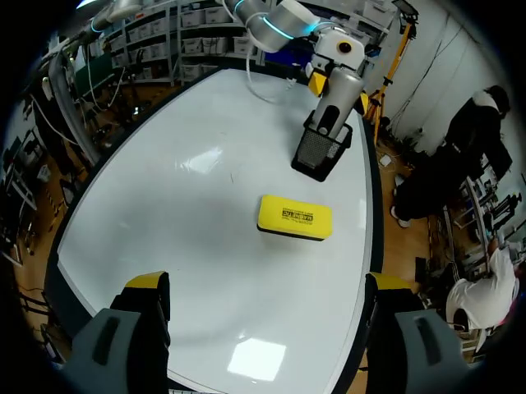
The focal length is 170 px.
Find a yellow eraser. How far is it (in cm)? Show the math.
Location: (283, 217)
Edge pixels: (259, 211), (332, 225)
Span in the image = sqrt((332 - 259)^2 + (225 - 211)^2) = 74 px
Actual span: about 11.0 cm
Depth = focal length * actual span / span in the image = 170 * 11.0 / 74 = 25.3 cm
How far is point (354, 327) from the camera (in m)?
0.190
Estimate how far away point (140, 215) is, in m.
0.232
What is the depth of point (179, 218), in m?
0.243
